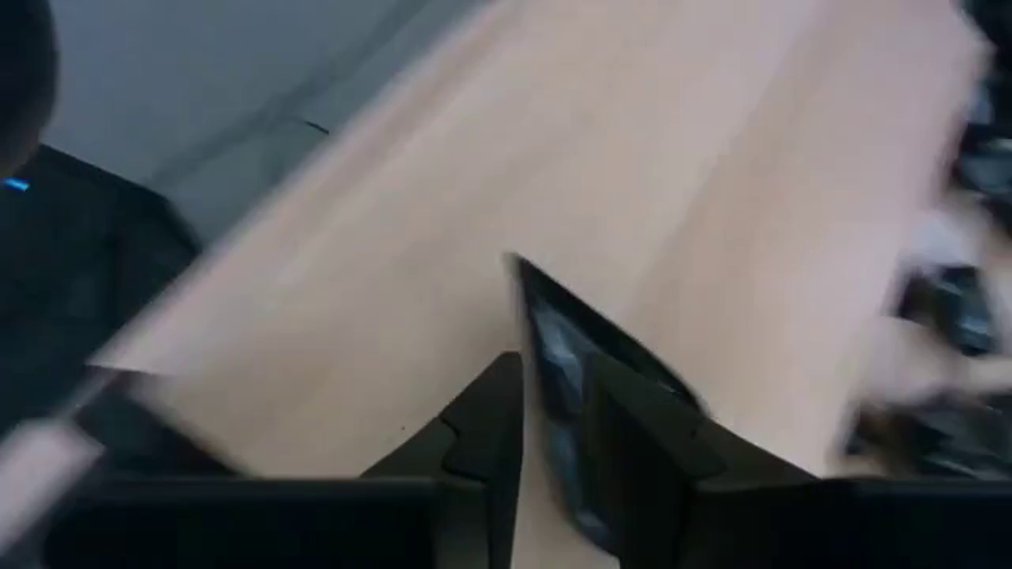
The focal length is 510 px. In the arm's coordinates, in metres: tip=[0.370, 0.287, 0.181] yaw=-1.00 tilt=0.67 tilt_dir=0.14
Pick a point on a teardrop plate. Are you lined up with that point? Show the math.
Teardrop plate: pixel (557, 394)
Going straight down, the gripper lands at: (529, 384)
Error right in the image ≈ 0.007 m
Error up in the image ≈ -0.002 m
Image right, in the arm's axes = (cos(yaw), sin(yaw)) = (cos(-1.00), sin(-1.00)) = (0.540, -0.841)
Image up, in the arm's axes = (-sin(yaw), cos(yaw)) = (0.841, 0.540)
Move = error right × image right + error up × image up = 0.007 × (0.540, -0.841) + (-0.002) × (0.841, 0.540) = (0.002, -0.007) m
Goal = tip + move = (0.370, 0.287) + (0.002, -0.007) = (0.372, 0.280) m
Length of the move = √(0.002² + (-0.007)²) = 0.007 m
Lined up (within 0.02 m)? 0.007 < 0.02, so yes
